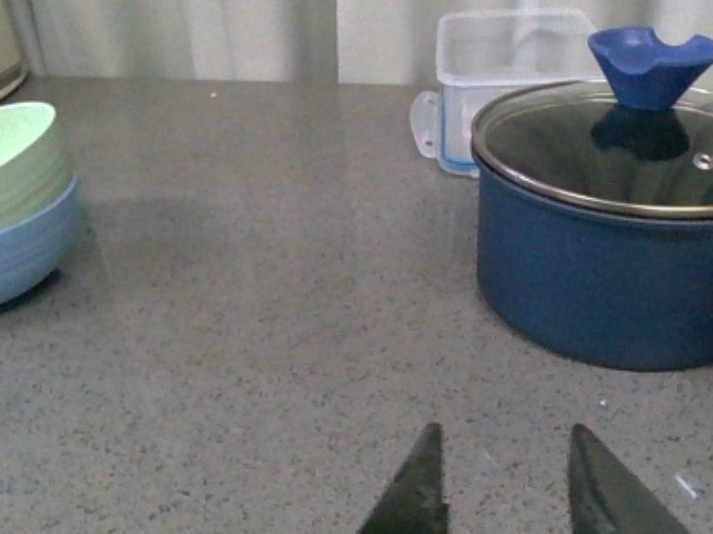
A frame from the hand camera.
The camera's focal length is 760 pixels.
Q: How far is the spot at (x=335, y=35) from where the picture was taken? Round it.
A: around 76 centimeters
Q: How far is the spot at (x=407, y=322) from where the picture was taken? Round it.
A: around 39 centimeters
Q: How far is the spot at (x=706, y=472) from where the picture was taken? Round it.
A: around 29 centimeters
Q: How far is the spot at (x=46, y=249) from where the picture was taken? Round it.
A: around 41 centimeters
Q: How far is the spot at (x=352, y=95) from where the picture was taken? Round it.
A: around 72 centimeters
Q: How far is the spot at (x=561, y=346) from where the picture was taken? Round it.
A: around 36 centimeters
